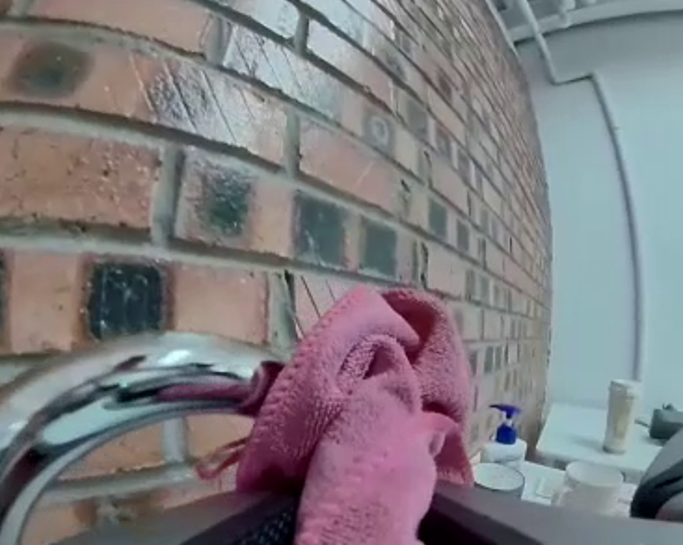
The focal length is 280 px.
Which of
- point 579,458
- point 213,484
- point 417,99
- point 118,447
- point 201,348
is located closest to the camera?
point 201,348

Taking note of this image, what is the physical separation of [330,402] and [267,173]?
6.00 inches

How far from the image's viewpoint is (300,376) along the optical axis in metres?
0.082

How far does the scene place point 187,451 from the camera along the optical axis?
121 mm

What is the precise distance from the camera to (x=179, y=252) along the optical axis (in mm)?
140

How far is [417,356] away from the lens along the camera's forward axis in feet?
0.334

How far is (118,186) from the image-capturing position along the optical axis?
0.398ft

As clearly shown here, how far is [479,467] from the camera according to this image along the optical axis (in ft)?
0.946

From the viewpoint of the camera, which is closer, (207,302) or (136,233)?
(136,233)

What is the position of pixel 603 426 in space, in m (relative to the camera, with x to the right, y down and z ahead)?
(0.882, 0.453, 0.625)

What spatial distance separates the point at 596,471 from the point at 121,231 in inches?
21.32

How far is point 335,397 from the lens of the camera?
8.1cm

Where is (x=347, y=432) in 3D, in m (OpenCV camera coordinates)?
(0.002, 0.049, 0.077)

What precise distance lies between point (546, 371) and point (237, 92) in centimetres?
133.8

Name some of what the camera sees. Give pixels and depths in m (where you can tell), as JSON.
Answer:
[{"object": "curved faucet", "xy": [53, 434]}, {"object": "cloth", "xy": [358, 452], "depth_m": 0.074}]

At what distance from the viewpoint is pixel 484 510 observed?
0.056m

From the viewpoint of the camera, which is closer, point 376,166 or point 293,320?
point 293,320

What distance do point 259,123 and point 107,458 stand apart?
0.213 m
